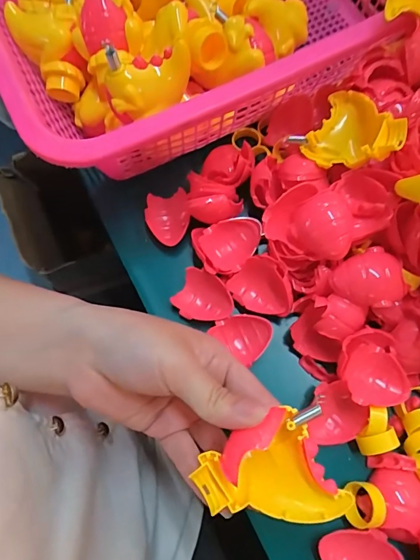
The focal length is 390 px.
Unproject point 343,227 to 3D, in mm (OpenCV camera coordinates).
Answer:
(84, -33, 243)

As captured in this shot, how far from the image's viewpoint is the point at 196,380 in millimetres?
204

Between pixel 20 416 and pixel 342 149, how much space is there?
0.272 metres

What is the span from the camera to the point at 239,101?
25.0cm

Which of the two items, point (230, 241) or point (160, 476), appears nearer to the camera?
point (230, 241)

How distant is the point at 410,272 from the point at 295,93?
167 millimetres

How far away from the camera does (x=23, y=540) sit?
180mm

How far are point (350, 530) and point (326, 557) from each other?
21 millimetres

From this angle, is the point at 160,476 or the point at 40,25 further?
the point at 160,476

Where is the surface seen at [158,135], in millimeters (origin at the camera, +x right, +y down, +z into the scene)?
(-32, -90, 241)

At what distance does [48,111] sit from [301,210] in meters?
0.194

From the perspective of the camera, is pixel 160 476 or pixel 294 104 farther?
pixel 160 476

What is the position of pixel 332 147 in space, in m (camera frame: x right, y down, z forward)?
(0.088, -0.095, 0.279)

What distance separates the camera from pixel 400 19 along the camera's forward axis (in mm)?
243

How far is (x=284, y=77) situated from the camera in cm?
24.7

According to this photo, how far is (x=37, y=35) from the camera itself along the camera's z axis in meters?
0.292

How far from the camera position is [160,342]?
0.695ft

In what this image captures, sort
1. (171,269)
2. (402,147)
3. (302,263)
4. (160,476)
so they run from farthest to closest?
(160,476), (171,269), (302,263), (402,147)

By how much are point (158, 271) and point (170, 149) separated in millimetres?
96

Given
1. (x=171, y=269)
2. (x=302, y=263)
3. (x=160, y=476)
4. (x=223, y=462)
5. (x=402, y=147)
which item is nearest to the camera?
(x=223, y=462)

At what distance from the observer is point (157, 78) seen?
255mm

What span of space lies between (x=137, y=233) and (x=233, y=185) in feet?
0.286

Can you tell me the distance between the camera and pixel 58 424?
0.270m
